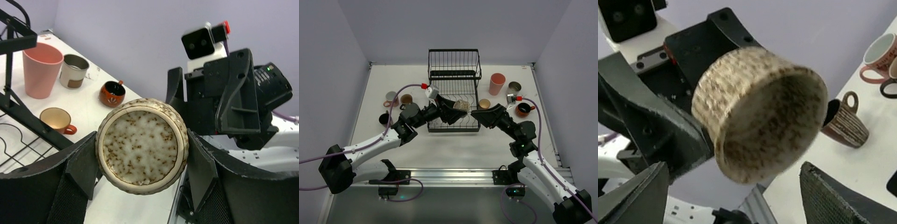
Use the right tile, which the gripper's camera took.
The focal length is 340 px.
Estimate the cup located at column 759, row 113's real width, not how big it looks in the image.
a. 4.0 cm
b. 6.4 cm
b
